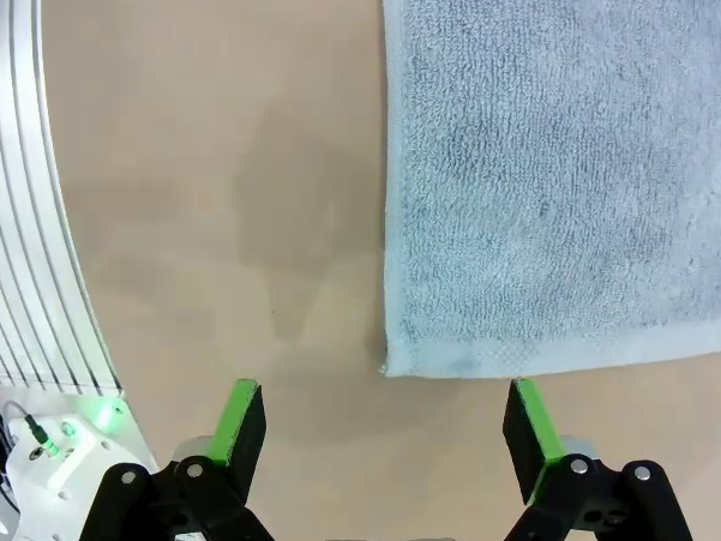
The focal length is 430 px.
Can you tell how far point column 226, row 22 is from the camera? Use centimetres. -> 11.9 centimetres
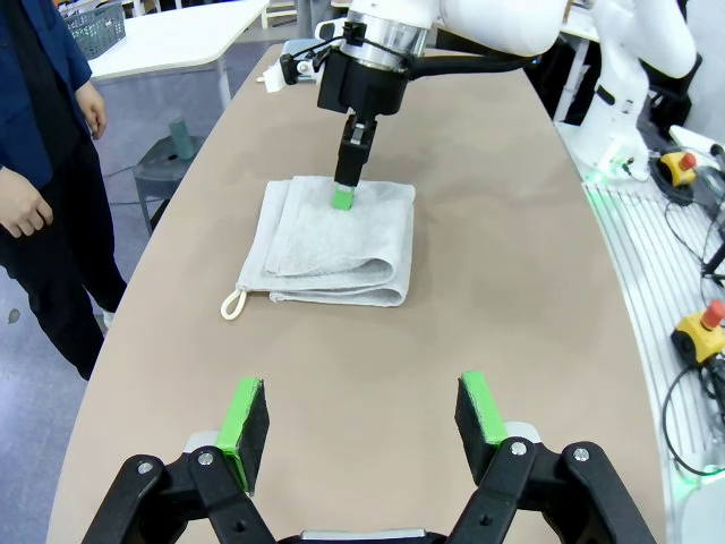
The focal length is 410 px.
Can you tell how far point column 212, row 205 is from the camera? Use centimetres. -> 51.7 centimetres
